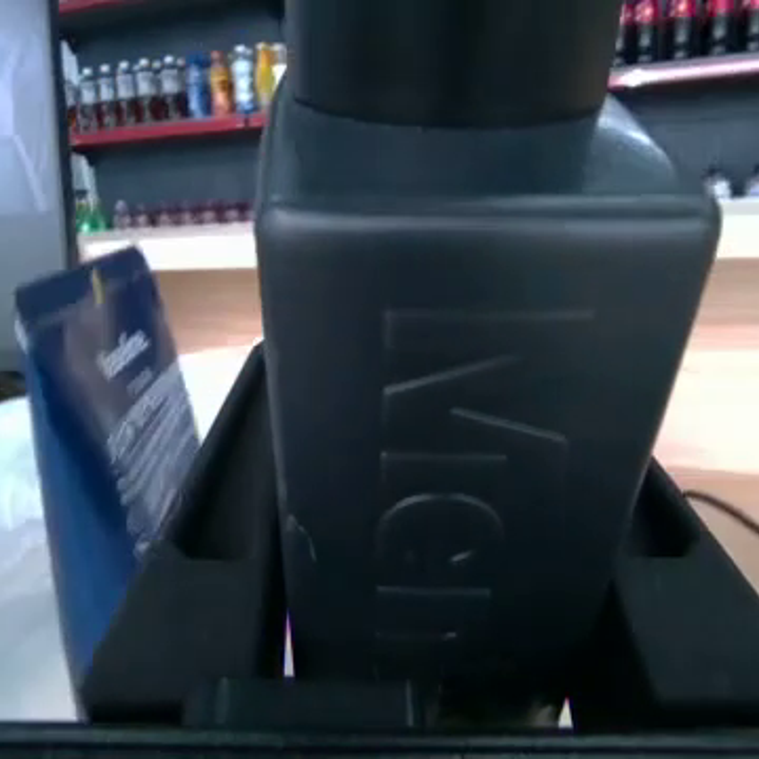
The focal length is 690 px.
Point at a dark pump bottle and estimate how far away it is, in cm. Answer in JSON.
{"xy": [485, 230], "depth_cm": 5.3}
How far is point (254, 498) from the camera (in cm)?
8.9
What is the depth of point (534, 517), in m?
0.069
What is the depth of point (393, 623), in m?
0.078
